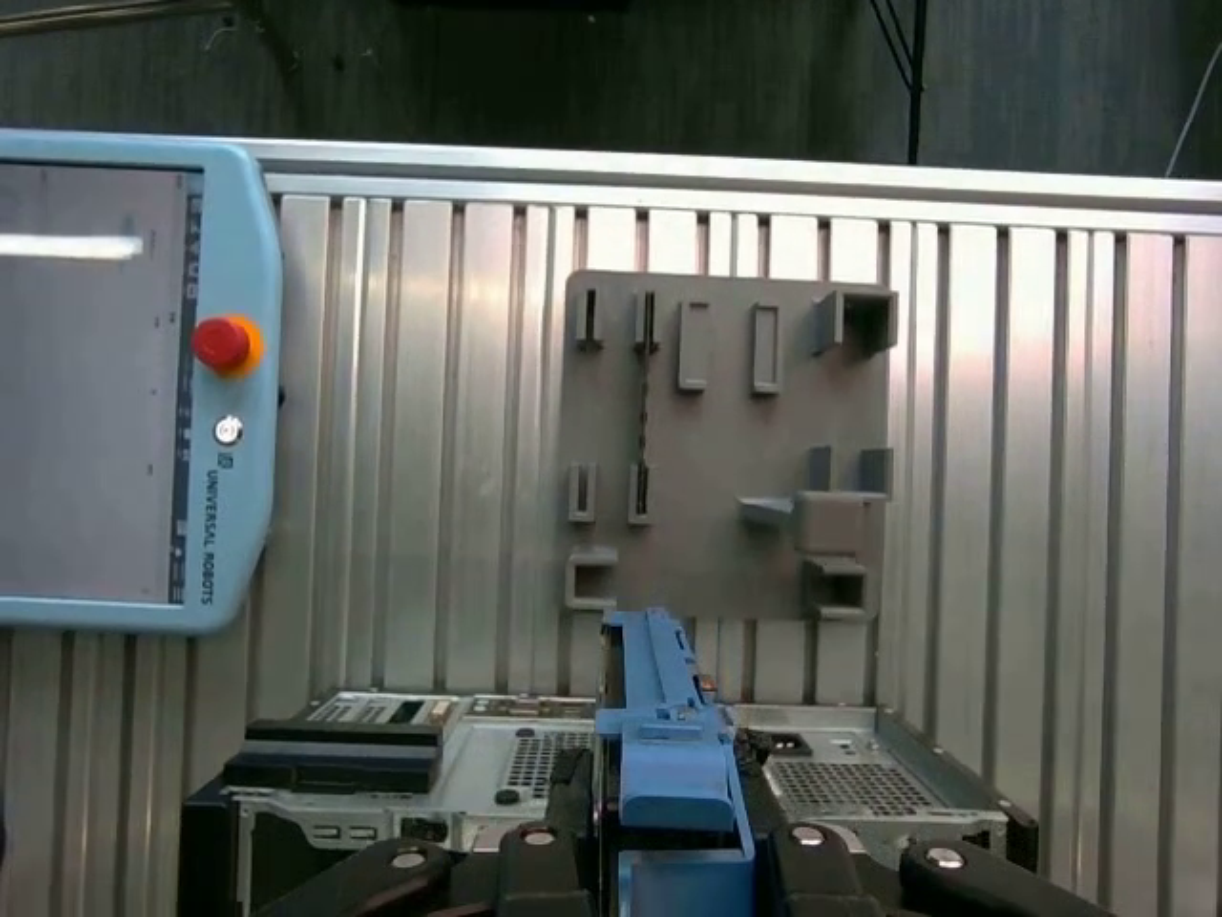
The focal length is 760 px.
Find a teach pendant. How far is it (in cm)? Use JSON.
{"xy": [113, 383], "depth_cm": 44.6}
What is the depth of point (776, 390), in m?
0.468
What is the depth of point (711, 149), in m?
1.324
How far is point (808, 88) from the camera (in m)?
1.328
